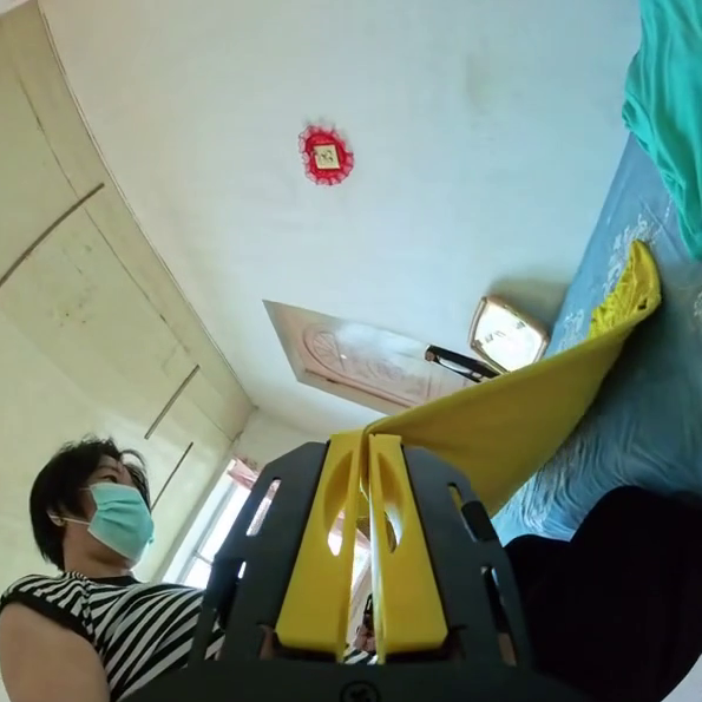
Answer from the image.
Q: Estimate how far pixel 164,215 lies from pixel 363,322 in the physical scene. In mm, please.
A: approximately 2045 millimetres
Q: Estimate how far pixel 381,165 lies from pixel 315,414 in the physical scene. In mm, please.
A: approximately 3451 millimetres
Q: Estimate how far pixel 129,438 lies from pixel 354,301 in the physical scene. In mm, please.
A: approximately 2967 millimetres
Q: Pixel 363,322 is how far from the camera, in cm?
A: approximately 266.9 centimetres
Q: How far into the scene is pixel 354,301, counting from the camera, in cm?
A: approximately 253.6 centimetres
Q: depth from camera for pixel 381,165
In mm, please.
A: approximately 1638 millimetres
